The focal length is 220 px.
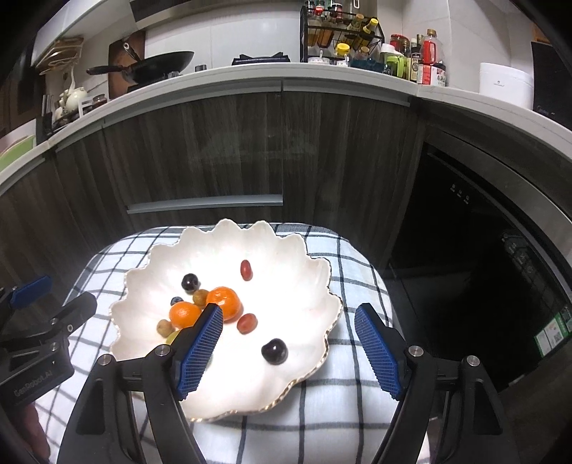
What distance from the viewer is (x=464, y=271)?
38.0 cm

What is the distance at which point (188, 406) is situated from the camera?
0.511 ft

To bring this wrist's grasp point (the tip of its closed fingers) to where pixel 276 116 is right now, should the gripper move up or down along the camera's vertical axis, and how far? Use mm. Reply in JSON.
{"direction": "up", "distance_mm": 373}

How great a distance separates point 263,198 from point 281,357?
521 millimetres

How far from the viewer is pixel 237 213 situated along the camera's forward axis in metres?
0.692

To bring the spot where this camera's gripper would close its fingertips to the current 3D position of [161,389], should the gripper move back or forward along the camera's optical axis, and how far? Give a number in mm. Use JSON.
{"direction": "back", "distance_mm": 78}

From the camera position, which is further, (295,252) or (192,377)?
(295,252)

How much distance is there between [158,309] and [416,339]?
69.8 cm

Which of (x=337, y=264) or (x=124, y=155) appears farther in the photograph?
(x=124, y=155)

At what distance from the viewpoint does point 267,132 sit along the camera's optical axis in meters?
0.532

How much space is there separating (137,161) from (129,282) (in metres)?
0.512

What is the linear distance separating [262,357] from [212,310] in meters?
0.164

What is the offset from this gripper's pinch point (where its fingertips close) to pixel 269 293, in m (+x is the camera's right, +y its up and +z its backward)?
(-0.029, -0.032, -0.178)

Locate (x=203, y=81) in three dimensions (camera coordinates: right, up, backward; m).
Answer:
(-0.210, 0.409, -0.405)

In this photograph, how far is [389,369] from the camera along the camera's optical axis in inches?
2.71

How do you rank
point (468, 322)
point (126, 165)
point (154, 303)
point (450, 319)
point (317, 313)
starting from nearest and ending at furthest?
1. point (317, 313)
2. point (154, 303)
3. point (468, 322)
4. point (450, 319)
5. point (126, 165)

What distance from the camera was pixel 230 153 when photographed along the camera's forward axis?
566 millimetres

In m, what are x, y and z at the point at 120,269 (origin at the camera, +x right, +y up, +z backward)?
(-0.330, -0.047, -0.339)

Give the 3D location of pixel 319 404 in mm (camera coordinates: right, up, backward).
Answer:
(33, -170, -190)

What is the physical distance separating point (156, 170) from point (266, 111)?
1.263 ft

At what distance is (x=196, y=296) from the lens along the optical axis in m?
0.276

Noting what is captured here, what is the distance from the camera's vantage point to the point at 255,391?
194mm

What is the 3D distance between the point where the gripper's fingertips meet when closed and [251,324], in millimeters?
150

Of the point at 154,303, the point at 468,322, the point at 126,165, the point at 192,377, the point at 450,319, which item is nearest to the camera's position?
the point at 192,377

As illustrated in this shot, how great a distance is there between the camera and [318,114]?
1.641 ft

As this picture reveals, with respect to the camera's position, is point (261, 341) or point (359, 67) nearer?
point (261, 341)

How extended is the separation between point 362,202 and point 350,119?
270 millimetres
